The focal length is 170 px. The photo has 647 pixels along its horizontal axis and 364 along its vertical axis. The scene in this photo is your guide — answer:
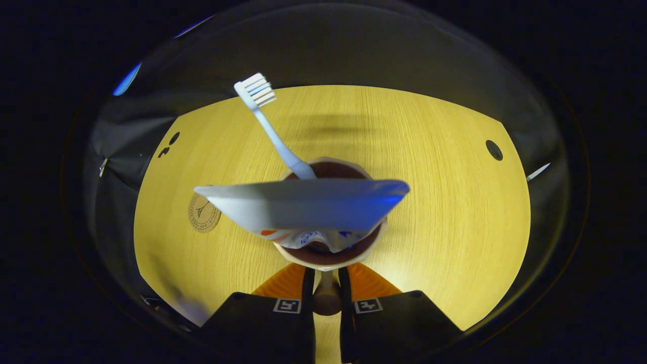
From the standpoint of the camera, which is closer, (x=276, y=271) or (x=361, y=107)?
(x=276, y=271)

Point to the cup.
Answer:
[327,256]

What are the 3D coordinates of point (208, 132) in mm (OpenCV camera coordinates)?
(-285, -150, 304)

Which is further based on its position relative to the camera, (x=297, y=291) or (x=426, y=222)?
(x=426, y=222)

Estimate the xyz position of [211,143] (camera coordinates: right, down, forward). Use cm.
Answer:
(-25.1, -10.7, 28.6)

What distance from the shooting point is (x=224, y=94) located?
0.310 meters

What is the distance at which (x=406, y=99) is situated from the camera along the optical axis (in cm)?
25.9

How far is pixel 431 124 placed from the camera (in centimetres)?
23.3

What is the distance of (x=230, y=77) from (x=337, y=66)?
0.781ft

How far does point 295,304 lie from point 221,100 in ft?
1.732

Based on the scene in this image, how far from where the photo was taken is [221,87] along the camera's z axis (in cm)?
27.1

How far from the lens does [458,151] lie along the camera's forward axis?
0.208 metres

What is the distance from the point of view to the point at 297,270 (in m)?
0.111

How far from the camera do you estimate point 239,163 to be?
25.3 centimetres

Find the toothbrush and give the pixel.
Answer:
(278, 143)

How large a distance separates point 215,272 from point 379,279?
25.6 centimetres

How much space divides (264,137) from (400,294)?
0.304 meters

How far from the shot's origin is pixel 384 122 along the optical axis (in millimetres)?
244

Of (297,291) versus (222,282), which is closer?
(297,291)
